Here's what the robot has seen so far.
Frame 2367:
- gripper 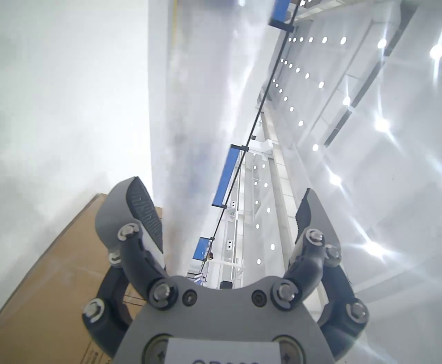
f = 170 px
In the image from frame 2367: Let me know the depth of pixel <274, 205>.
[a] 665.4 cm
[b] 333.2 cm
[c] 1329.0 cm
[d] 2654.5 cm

a

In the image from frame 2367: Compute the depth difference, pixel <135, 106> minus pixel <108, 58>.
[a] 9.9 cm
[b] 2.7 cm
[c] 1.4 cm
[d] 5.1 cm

a

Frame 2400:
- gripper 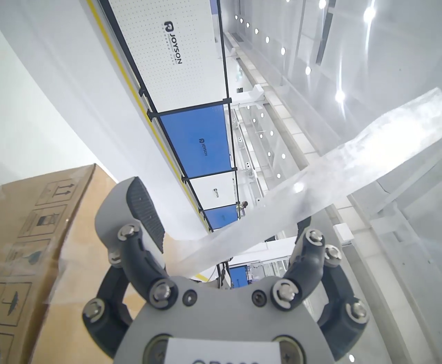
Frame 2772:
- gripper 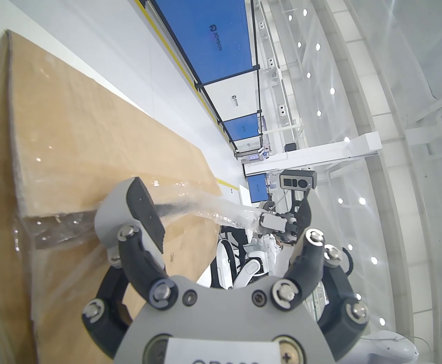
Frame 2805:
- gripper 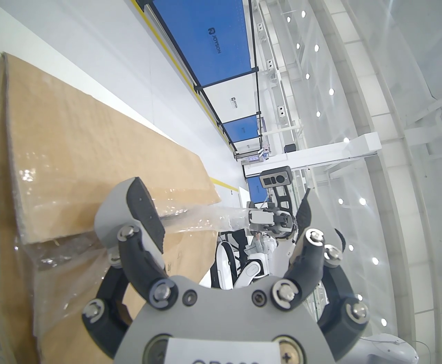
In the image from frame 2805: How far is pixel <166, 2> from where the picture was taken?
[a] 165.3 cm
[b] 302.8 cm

a

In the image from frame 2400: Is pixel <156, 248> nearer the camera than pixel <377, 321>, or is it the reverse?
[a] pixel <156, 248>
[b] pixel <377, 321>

a

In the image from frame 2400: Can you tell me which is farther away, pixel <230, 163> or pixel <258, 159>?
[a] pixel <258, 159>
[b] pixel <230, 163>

a

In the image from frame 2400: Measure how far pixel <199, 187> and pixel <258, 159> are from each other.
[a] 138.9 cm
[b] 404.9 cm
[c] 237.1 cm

b

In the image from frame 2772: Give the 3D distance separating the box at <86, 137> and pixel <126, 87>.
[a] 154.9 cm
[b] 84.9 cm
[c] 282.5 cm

a

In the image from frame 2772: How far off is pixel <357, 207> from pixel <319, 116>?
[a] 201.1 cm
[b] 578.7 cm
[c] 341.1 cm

c

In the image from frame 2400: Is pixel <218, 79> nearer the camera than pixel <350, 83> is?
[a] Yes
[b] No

a

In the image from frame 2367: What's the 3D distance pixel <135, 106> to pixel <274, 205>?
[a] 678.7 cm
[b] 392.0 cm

a

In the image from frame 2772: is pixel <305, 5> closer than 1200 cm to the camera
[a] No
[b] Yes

b

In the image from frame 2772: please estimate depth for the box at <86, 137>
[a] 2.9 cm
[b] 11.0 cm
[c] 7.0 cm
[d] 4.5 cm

b

